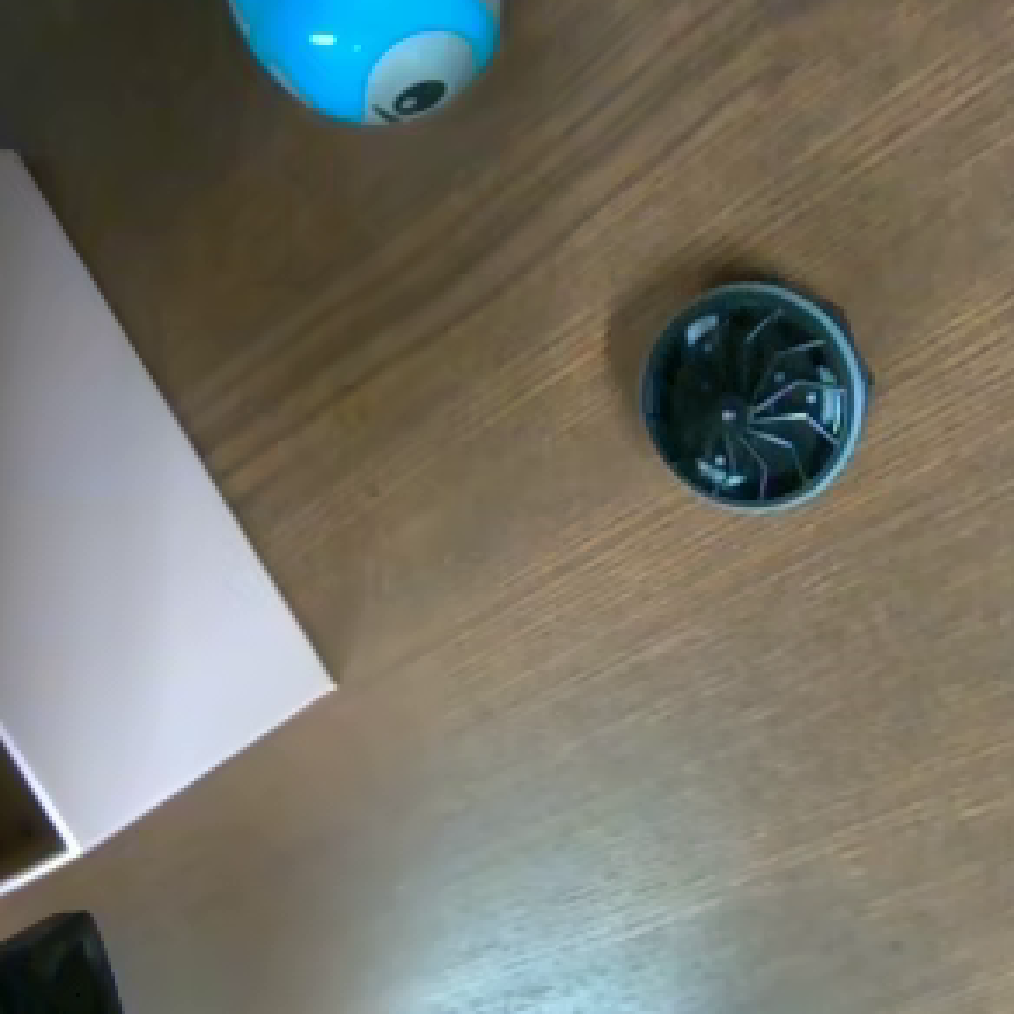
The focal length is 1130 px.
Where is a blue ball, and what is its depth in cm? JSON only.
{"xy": [362, 12], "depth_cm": 23.0}
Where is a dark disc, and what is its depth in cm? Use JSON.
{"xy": [755, 394], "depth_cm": 25.4}
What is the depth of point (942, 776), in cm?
29.4
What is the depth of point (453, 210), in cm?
29.3
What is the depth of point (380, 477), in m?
0.33
